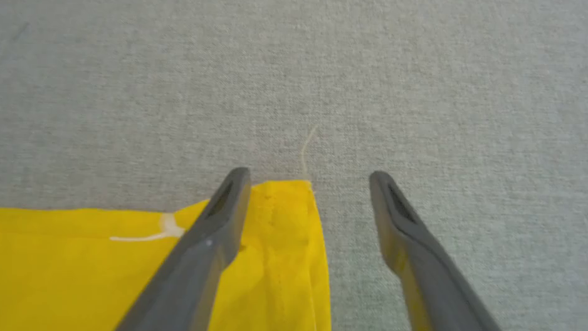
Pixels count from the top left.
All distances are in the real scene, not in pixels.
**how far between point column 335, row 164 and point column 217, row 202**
6.5 centimetres

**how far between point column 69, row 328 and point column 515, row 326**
17.6 centimetres

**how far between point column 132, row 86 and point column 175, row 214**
6.8 centimetres

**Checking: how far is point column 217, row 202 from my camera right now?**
9.0 centimetres

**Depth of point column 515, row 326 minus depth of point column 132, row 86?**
-2.3 centimetres

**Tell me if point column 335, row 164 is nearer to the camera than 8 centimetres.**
no

